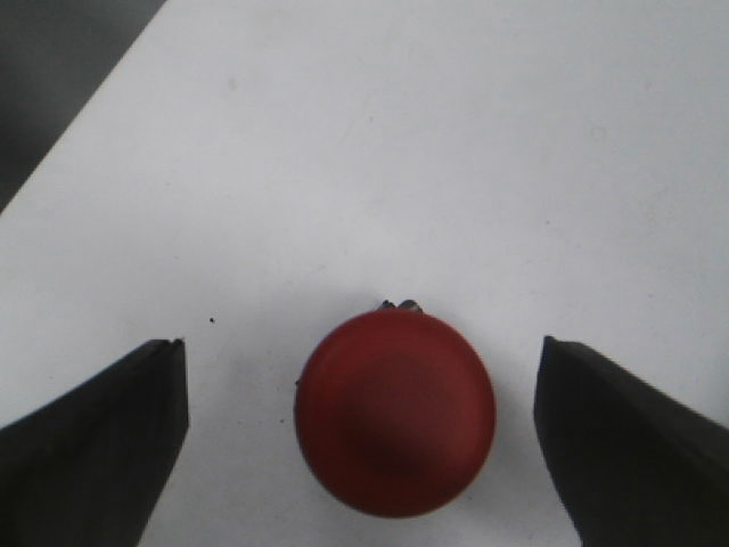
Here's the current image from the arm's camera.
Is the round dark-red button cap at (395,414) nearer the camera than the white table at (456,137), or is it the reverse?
The round dark-red button cap
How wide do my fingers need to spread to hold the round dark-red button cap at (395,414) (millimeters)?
38 mm
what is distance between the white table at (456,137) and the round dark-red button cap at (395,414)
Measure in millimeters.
114 mm
